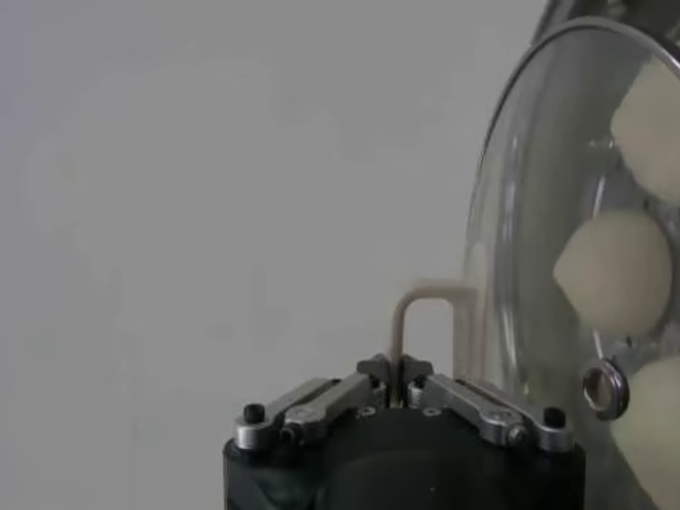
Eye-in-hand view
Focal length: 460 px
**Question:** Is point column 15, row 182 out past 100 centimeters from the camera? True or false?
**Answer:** False.

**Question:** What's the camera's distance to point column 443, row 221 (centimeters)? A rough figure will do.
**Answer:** 56 centimeters.

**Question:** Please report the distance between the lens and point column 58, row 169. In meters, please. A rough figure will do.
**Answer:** 0.59 meters.

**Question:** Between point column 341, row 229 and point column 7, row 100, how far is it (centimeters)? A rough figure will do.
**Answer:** 45 centimeters.

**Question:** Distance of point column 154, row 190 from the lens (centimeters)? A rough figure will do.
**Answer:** 58 centimeters.

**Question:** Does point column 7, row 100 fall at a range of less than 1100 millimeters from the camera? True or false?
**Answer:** True.

